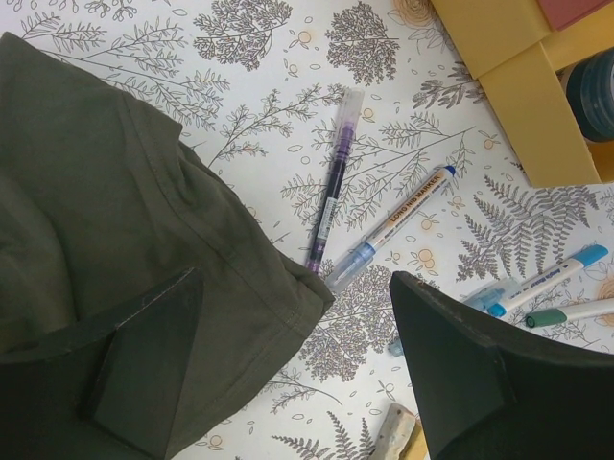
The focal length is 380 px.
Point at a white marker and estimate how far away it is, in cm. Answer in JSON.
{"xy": [593, 253], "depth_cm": 31.9}
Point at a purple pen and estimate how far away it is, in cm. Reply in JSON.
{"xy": [352, 98], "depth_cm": 27.4}
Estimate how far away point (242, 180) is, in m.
0.263
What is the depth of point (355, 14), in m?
0.283
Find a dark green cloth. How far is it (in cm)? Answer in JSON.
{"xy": [111, 206], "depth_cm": 21.8}
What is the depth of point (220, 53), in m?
0.260
